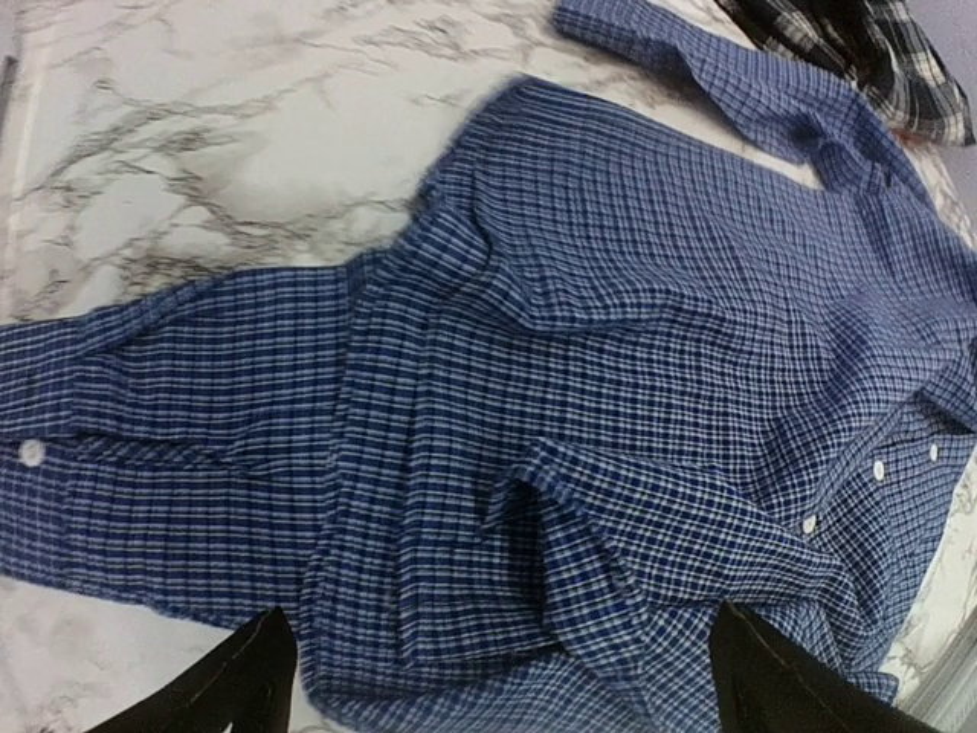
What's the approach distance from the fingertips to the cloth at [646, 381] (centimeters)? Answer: 14.7
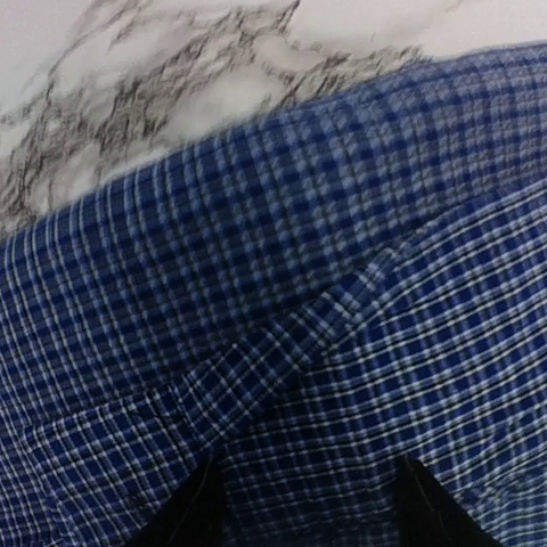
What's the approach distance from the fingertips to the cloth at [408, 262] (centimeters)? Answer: 2.7
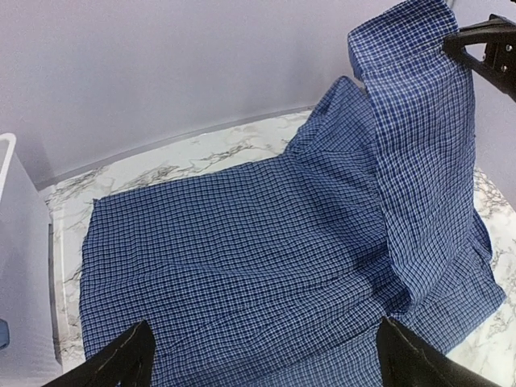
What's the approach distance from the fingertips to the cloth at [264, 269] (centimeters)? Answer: 22.6
